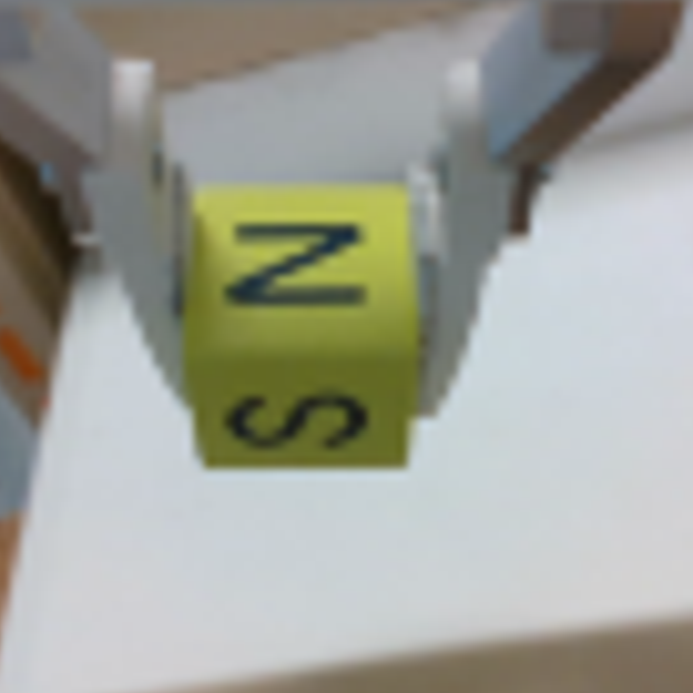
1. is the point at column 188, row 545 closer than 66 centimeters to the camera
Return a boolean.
True
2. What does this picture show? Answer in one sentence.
A gripper's two grey fingers hold a yellow-green block with dark letters on it above a white surface.
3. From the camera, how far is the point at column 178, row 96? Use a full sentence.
The point at column 178, row 96 sits 36.6 centimeters from the camera.
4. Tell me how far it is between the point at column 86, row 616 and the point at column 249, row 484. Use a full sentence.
The estimated distance from the point at column 249, row 484 to the point at column 86, row 616 is 5.7 centimeters.
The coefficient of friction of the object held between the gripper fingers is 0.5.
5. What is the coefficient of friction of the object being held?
It is 0.5.
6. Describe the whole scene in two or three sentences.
Two grey gripper fingers reach in from the top and hold a yellow-green block between them, with dark letter-like markings on its two visible faces. Beneath it is a plain white surface, with brownish areas beyond its edges. Blurry orange and bluish patches can be seen at the left edge.
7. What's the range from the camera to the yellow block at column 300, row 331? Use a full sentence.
Judging by eye, the yellow block at column 300, row 331 is 17.1 centimeters from the camera.
